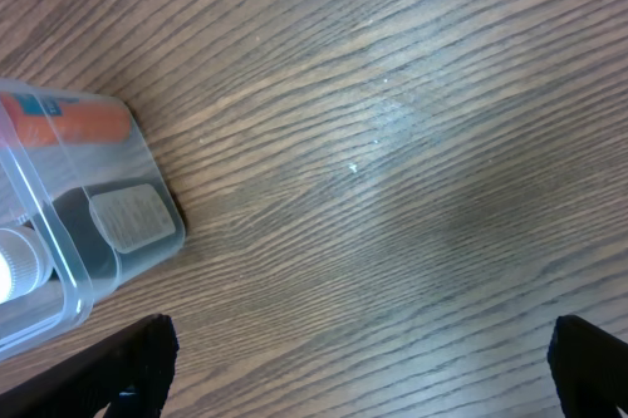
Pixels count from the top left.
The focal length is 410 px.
Prompt: Suppose you drive the end effector forward by 60 mm. Would you still come up short of the container at <60, 178>? Return JSON.
Response: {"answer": true}

Prompt: Could you work out how far sideways the hand must move to line up with the container at <60, 178>? I need it in mm. Return JSON. Positive means left.
Response: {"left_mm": 143}

